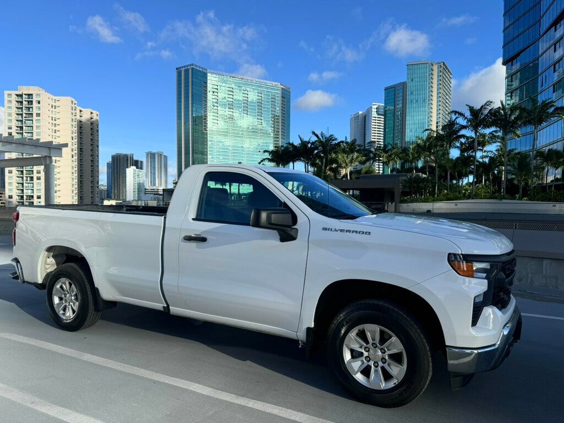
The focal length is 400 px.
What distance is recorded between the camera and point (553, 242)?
29.0 feet

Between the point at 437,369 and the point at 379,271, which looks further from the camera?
the point at 437,369

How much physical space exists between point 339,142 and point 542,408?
55.1m

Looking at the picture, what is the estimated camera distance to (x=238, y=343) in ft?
15.2

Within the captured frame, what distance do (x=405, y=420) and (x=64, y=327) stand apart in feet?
13.4

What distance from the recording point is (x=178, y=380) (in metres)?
3.67

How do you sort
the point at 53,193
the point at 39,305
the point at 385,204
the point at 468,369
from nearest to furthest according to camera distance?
the point at 468,369 < the point at 39,305 < the point at 53,193 < the point at 385,204

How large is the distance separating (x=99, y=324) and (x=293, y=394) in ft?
10.2

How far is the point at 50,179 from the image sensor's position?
80.1ft

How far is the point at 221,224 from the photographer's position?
385 centimetres

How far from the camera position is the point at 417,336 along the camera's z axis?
9.80 feet

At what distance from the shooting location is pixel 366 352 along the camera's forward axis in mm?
3209

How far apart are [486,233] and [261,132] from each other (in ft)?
253

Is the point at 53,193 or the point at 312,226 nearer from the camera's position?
the point at 312,226

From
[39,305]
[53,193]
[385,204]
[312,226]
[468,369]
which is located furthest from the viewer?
[385,204]

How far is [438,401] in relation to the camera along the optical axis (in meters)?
3.35

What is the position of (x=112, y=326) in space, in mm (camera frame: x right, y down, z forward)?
(-2208, 1497, 5262)

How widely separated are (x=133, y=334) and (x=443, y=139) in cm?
5423

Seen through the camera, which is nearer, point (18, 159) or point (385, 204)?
point (18, 159)

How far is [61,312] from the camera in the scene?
5.01 m

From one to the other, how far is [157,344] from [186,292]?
1077mm

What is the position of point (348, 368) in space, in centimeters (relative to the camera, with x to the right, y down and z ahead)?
(54, 127, 326)

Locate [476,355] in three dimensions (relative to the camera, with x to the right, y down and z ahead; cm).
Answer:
(138, 102, 287)
